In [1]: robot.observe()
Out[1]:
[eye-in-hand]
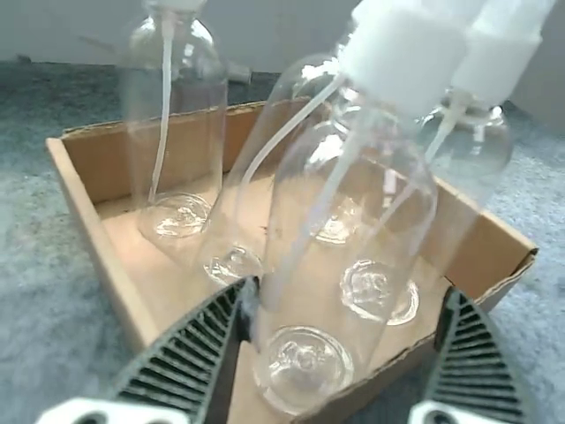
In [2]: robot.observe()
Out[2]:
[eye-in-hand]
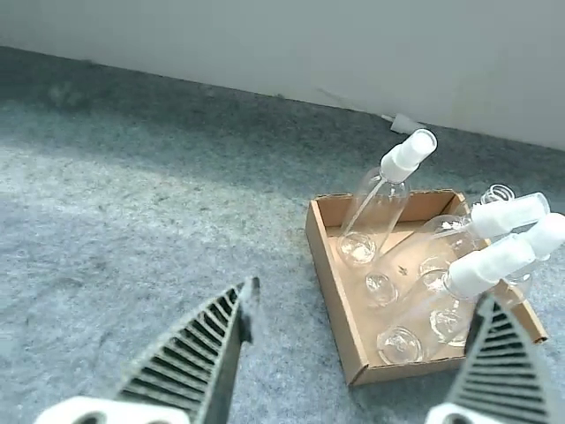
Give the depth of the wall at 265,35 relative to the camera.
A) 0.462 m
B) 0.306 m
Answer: A)
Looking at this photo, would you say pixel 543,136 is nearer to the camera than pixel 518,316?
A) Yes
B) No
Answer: B)
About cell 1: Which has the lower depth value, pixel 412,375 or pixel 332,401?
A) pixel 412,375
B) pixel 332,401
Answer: B)
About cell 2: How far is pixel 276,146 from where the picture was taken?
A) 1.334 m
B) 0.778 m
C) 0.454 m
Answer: C)
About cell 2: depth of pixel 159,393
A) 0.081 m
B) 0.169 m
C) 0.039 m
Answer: A)
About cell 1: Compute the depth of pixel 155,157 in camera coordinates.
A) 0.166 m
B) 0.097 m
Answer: A)
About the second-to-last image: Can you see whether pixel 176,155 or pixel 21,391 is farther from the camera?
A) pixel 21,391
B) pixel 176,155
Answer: B)
